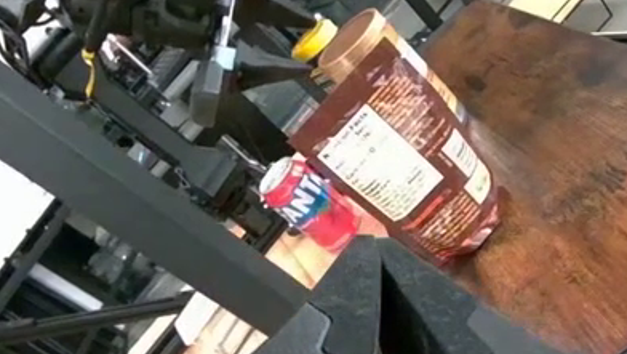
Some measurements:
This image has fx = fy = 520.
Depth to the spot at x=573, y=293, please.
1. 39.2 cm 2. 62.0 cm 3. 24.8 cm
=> 3
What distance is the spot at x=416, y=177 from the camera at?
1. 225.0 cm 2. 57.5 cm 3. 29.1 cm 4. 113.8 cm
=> 3
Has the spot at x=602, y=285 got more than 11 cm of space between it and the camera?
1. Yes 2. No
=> 1
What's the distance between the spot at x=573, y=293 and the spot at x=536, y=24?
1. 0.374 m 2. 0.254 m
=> 2
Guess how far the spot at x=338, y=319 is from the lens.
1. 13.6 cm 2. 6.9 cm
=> 2
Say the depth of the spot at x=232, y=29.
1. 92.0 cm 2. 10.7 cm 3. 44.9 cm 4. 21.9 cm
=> 3
